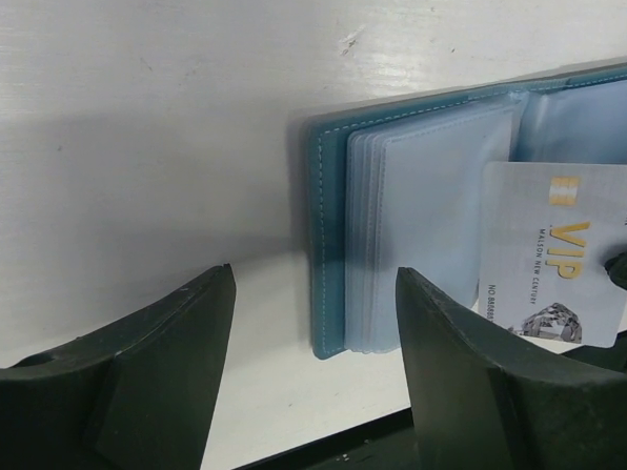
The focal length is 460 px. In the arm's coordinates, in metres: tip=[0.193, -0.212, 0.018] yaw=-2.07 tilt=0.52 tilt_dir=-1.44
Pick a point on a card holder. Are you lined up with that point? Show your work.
Card holder: pixel (331, 228)
Where the gripper would land: (298, 249)
Gap right in the picture ≈ 0.010 m
Gap up in the picture ≈ 0.010 m
Picture right, in the arm's axes = (cos(yaw), sin(yaw)) = (cos(-2.07), sin(-2.07)) = (-0.479, -0.878)
Picture up, in the arm's axes = (-sin(yaw), cos(yaw)) = (0.878, -0.479)
Move = gap right × picture right + gap up × picture up = 0.010 × (-0.479, -0.878) + 0.010 × (0.878, -0.479) = (0.004, -0.014) m
Target = tip + move = (0.193, -0.212) + (0.004, -0.014) = (0.197, -0.226) m
Length of the move = √(0.004² + (-0.014)²) = 0.015 m
Lined up (within 0.02 m)? 0.015 < 0.02, so yes
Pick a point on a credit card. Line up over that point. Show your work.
Credit card: pixel (561, 249)
Where the gripper would land: (298, 249)
Gap right in the picture ≈ 0.091 m
Gap up in the picture ≈ -0.005 m
Picture right, in the arm's axes = (cos(yaw), sin(yaw)) = (cos(-2.07), sin(-2.07)) = (-0.479, -0.878)
Picture up, in the arm's axes = (-sin(yaw), cos(yaw)) = (0.878, -0.479)
Move = gap right × picture right + gap up × picture up = 0.091 × (-0.479, -0.878) + (-0.005) × (0.878, -0.479) = (-0.048, -0.078) m
Target = tip + move = (0.193, -0.212) + (-0.048, -0.078) = (0.145, -0.290) m
Length of the move = √((-0.048)² + (-0.078)²) = 0.092 m
Lined up before moving (within 0.02 m)? 0.092 ≥ 0.02, so no
